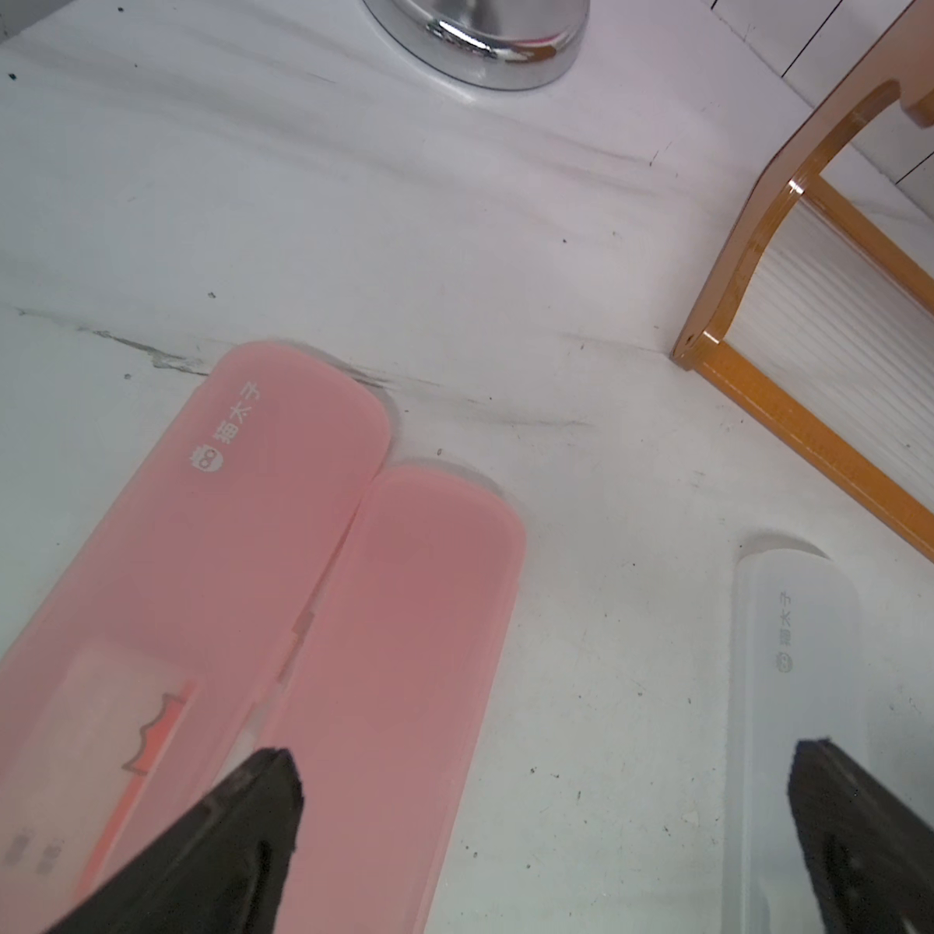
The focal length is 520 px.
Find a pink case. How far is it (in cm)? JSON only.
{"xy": [86, 747], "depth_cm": 16.9}
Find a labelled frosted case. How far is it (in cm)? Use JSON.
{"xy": [796, 611], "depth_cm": 29.1}
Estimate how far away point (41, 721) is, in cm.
16.7
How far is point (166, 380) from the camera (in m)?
0.213
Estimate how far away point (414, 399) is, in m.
0.246
